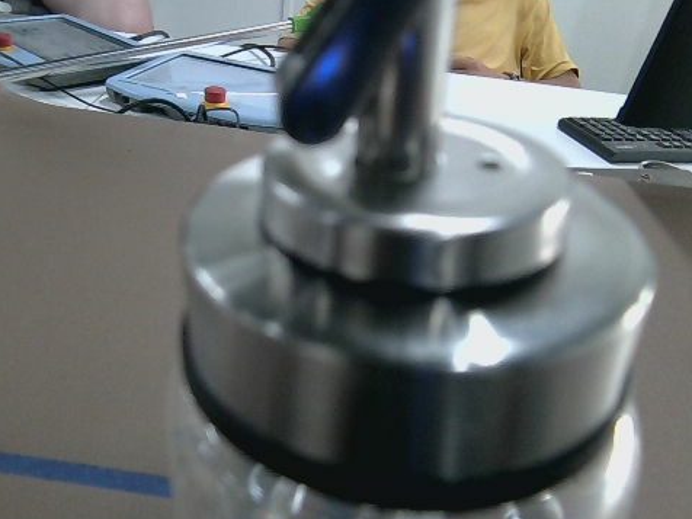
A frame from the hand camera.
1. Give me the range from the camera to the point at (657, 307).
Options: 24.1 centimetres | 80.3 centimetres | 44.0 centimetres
44.0 centimetres
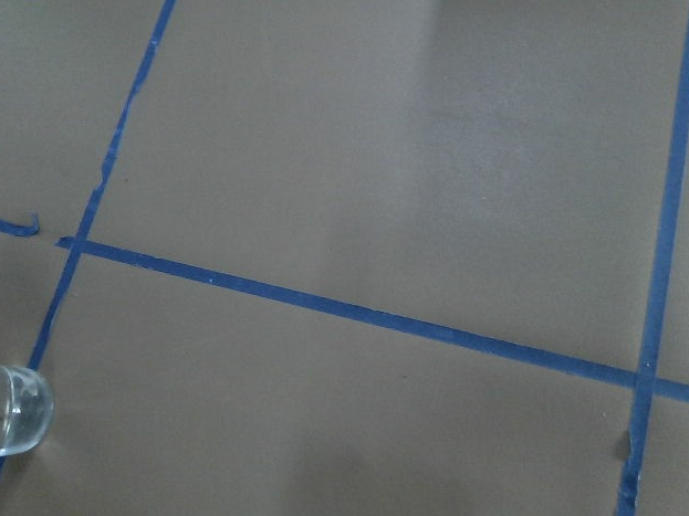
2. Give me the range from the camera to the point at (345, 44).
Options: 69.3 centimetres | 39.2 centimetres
39.2 centimetres
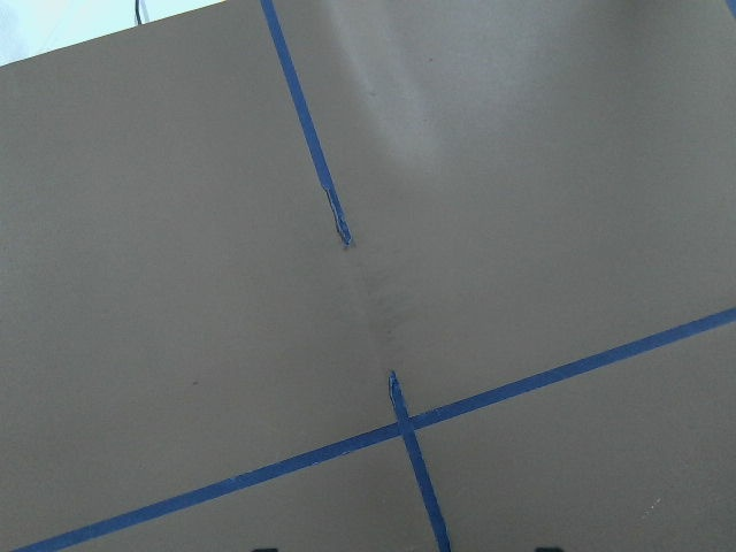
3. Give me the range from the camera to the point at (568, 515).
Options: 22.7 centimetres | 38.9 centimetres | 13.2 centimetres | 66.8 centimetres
38.9 centimetres
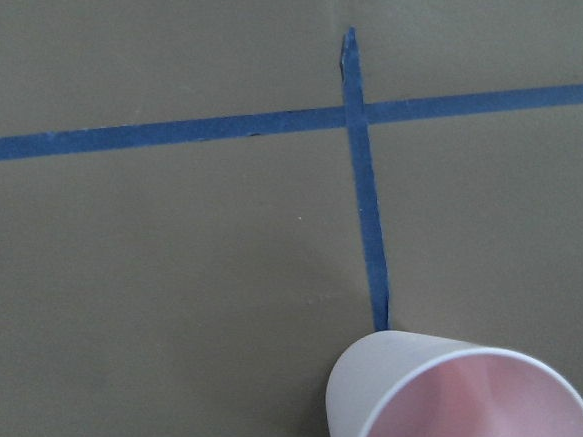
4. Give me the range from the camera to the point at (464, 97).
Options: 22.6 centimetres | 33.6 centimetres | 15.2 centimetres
22.6 centimetres
